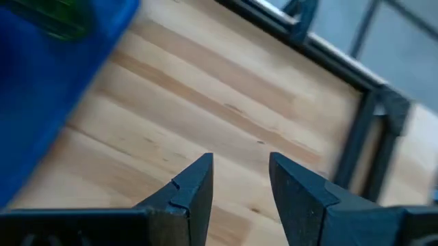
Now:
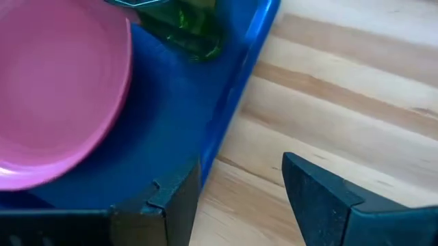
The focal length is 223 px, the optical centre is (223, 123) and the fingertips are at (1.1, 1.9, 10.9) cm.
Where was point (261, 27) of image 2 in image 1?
[121, 23]
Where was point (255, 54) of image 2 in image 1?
[112, 43]
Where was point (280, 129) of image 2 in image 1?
[129, 108]
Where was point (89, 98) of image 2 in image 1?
out of view
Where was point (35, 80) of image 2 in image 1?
out of view
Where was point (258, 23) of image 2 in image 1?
[117, 19]
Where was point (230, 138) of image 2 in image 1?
[82, 111]
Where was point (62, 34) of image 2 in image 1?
out of view
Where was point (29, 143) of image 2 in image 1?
out of view
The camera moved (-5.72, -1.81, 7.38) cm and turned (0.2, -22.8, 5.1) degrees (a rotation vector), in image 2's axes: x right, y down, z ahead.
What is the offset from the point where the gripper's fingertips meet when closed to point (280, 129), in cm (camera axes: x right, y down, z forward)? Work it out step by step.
Same point in image 1: (129, 108)
Lens distortion: small
Corrected for the turn = (129, 108) rotated by (-0.2, 22.8, -5.1) degrees = (222, 114)
Shift in x = 222 − 280 = -58 px
Pixels from centre = 222 − 223 = -1 px
Depth = (focal length × move right − pixels from centre × move ahead) ÷ shift = (223 × (-5.72) − (-1) × 7.38) ÷ (-58) = (-1275.56 − (-7.38)) ÷ (-58) = -1268.18 ÷ (-58) = 21.9 cm
Right of the camera = (x − centre x) × depth ÷ focal length = (280 − 223) × 21.9 ÷ 223 = 5.6 cm
Down from the camera = (y − centre y) × depth ÷ focal length = (129 − 123) × 21.9 ÷ 223 = 0.6 cm
Offset = (right, down, depth) − fingertips = (5.6, 0.6, 21.9) − (1.1, 1.9, 10.9) = (4.5, -1.3, 11.0) cm
Between the fingers? no
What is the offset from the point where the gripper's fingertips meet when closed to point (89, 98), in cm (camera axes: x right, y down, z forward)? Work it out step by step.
Same point in image 1: out of view, so can't triangulate
Depth by eye ≈ 23.0 cm
Right of the camera ≈ -14.0 cm
Down from the camera ≈ -2.7 cm
Offset = (right, down, depth) − fingertips = (-14.0, -2.7, 23.0) − (1.1, 1.9, 10.9) = (-15.1, -4.6, 12.1) cm
Between the fingers? no
